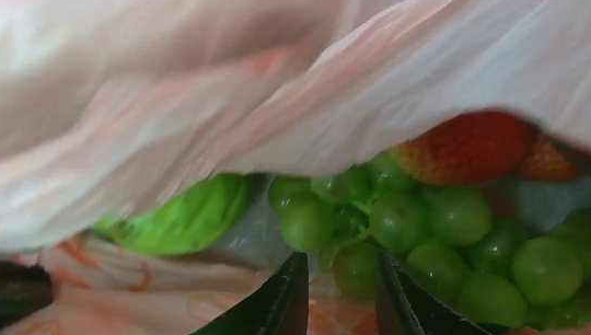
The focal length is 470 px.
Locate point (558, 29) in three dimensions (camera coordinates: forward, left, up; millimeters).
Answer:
(106, -61, 32)

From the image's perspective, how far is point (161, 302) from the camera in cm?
18.3

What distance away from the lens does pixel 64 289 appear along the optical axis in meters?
0.187

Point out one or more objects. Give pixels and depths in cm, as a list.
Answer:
- grapes [442, 250]: 14.7 cm

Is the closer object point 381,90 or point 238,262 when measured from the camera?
point 381,90

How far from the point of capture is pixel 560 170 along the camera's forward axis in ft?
0.484

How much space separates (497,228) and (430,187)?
0.086 feet

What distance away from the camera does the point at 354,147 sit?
12.6cm

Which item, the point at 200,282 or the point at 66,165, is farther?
the point at 200,282

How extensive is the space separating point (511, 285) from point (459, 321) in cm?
6.7

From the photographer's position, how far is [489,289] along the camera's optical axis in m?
0.138

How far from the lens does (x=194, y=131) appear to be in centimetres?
12.6

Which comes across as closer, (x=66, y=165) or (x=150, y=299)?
(x=66, y=165)

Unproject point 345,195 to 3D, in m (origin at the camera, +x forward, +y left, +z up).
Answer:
(0.161, -0.017, -0.010)

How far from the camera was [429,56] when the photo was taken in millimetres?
111

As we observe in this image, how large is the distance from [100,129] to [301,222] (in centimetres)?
6.9

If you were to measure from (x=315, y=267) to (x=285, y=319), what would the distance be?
2.97 inches

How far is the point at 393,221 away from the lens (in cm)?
15.0
